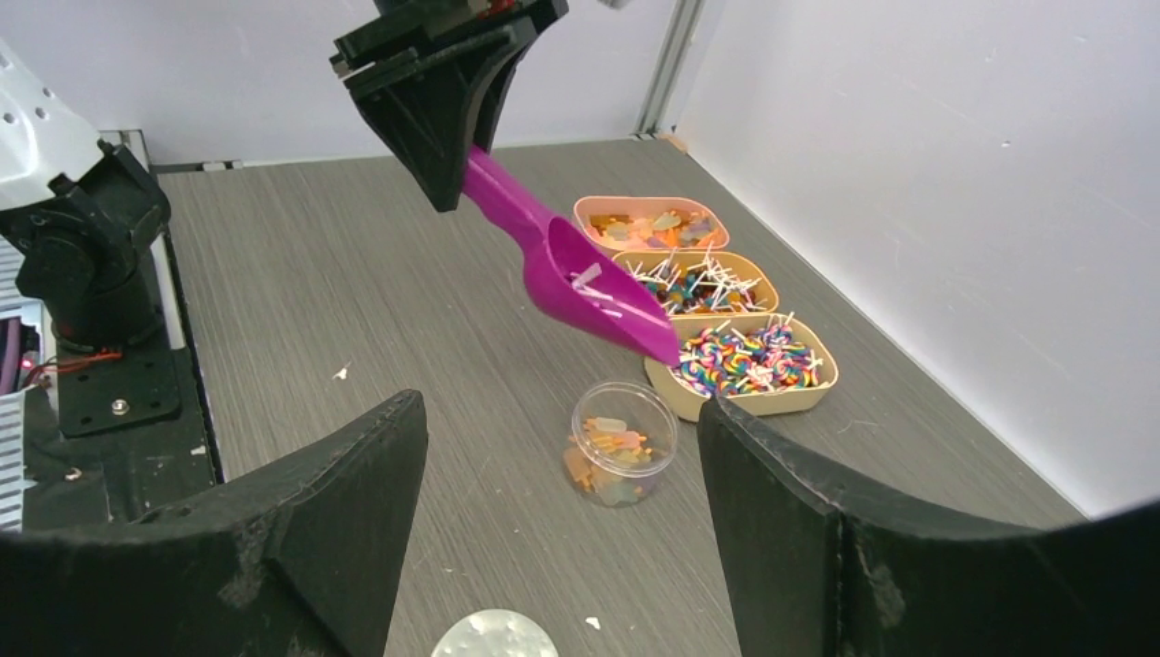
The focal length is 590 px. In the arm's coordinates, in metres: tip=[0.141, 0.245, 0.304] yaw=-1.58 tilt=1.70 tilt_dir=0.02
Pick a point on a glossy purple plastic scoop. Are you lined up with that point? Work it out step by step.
Glossy purple plastic scoop: at (586, 293)
Going straight down, the gripper lands: below the picture
Error right in the picture ≈ 0.034 m
Error up in the picture ≈ 0.174 m
Picture right, in the arm's axes = (cos(yaw), sin(yaw)) = (cos(-1.58), sin(-1.58)) = (-0.009, -1.000)
Picture up, in the arm's axes = (-sin(yaw), cos(yaw)) = (1.000, -0.009)
Move = error right × picture right + error up × picture up = 0.034 × (-0.009, -1.000) + 0.174 × (1.000, -0.009) = (0.174, -0.036) m
Target = tip + move = (0.141, 0.245) + (0.174, -0.036) = (0.315, 0.209) m
Distance to move = √(0.174² + (-0.036)²) = 0.178 m
Lined up (within 0.02 m)? 0.178 ≥ 0.02, so no
